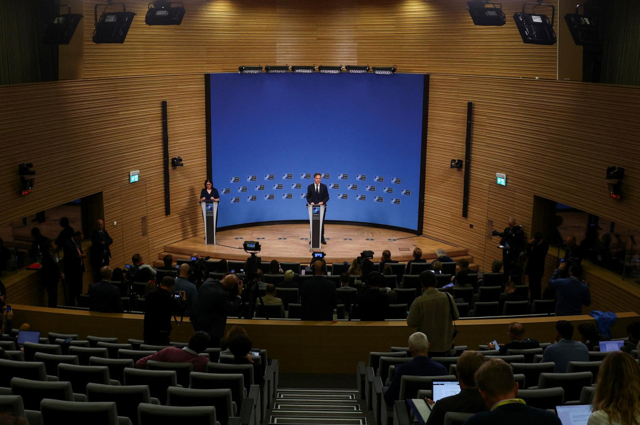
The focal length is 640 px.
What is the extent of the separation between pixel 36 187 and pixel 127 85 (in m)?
3.37

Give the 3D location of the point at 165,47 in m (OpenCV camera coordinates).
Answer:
(-3.46, -3.71, 14.36)

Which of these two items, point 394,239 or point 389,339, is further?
point 394,239

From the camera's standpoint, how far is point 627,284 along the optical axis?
33.7 ft

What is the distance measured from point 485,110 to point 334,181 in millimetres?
4615

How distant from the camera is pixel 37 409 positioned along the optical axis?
15.3 feet

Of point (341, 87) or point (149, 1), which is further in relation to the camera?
point (341, 87)

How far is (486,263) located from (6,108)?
9.82 m

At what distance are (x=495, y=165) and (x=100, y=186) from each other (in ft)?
26.8

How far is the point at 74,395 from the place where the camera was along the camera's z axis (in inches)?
190

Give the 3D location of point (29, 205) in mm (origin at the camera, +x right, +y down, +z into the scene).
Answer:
(-4866, -115, 10750)

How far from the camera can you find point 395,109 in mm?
15812

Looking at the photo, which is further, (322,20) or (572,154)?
(322,20)

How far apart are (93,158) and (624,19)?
1002cm

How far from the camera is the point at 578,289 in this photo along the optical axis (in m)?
8.27

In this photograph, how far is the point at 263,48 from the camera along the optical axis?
50.5ft

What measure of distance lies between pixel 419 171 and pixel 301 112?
3411 millimetres

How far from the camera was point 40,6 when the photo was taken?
1191cm

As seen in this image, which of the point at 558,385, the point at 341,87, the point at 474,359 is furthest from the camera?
the point at 341,87

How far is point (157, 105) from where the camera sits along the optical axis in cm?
1416

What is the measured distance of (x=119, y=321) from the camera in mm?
8156

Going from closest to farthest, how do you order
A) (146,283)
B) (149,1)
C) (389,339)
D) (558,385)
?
1. (558,385)
2. (389,339)
3. (146,283)
4. (149,1)

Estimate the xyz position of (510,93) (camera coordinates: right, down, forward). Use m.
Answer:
(3.90, -2.45, 13.14)
